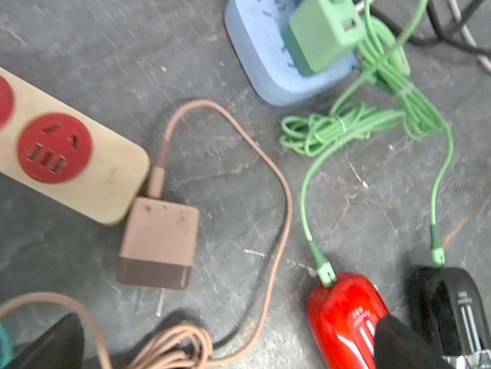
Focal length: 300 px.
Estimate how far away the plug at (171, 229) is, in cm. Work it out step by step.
Physical size ≈ 4.0 cm
Endpoints: (127, 222), (197, 234)
Size in the image = √((197 − 127)² + (234 − 222)²) = 71 px
Distance = focal length × physical size / size in the image = 300 × 4.0 / 71 = 16.9 cm
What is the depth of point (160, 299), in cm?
19.0
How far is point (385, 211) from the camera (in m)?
0.262
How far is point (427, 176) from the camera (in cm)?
28.6
